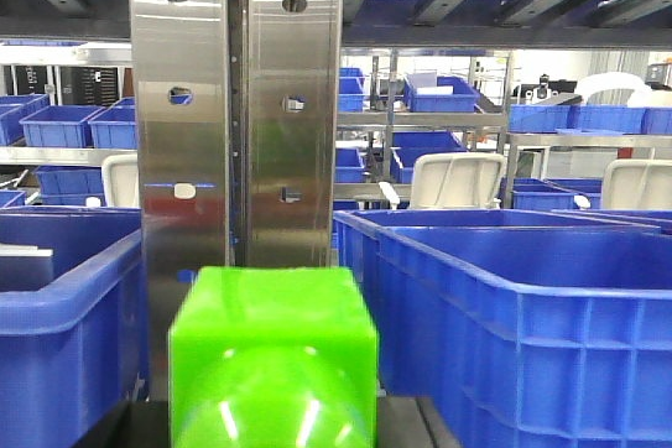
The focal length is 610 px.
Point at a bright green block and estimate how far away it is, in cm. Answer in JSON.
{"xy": [272, 405], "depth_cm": 8.1}
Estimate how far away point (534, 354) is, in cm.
31.2
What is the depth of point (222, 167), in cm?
32.0
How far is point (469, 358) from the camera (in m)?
0.375
